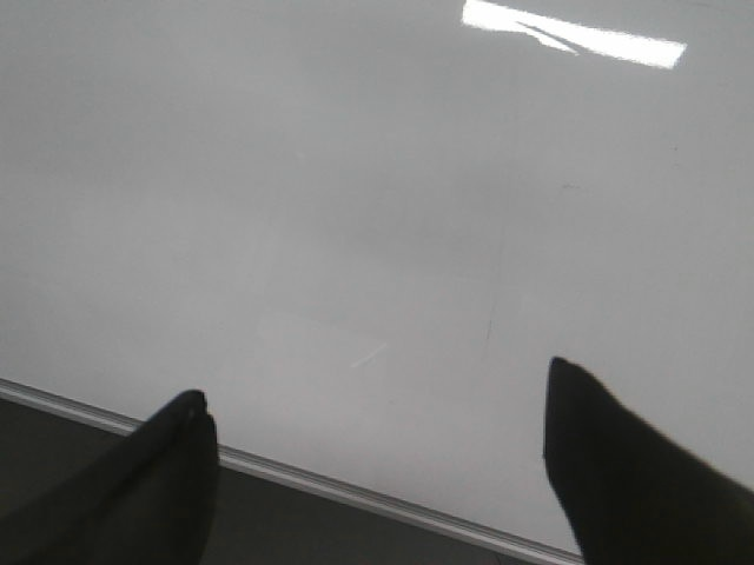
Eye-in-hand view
> Is the gripper pointing at the board at 296,177 tightly enough, meaning within 3 centimetres? Format: JSON
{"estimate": false}
> the depth at the board at 296,177 (centimetres)? Format: JSON
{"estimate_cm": 33.5}
